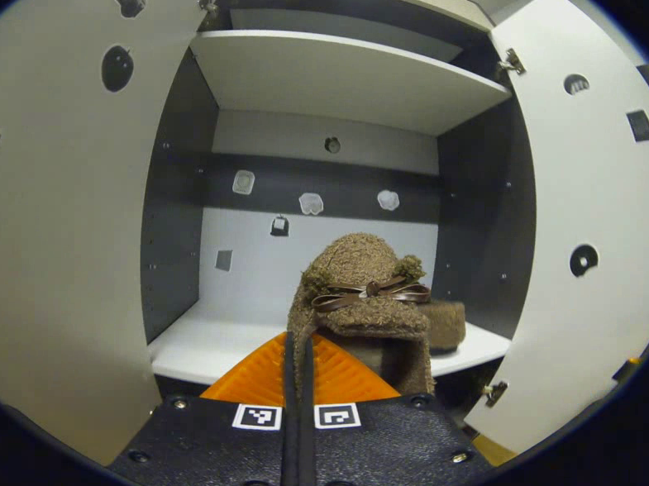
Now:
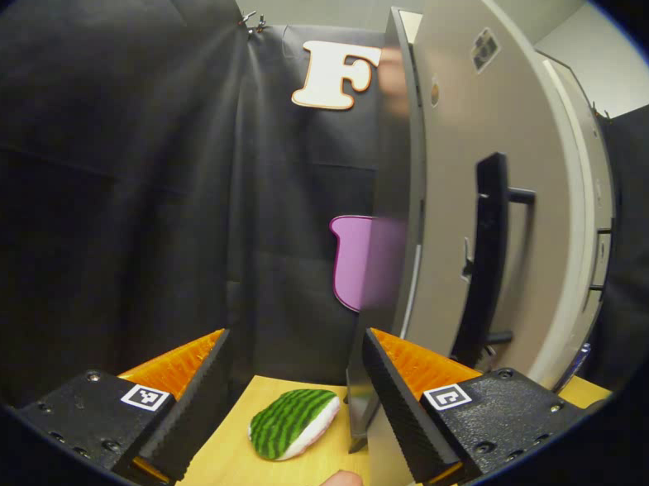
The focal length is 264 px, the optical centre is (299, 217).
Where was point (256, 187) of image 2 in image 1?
hidden
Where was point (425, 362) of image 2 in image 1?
moved
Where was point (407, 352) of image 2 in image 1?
moved
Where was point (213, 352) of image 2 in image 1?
on the gripper
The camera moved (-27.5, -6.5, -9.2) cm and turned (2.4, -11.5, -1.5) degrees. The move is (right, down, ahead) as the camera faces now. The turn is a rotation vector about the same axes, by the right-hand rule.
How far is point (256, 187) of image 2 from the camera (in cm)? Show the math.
Match in image 1: hidden, so can't triangulate
Depth by eye ≈ 69.2 cm
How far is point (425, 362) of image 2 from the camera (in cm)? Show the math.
Match in image 1: it moved, so can't triangulate
Depth by eye ≈ 9.3 cm
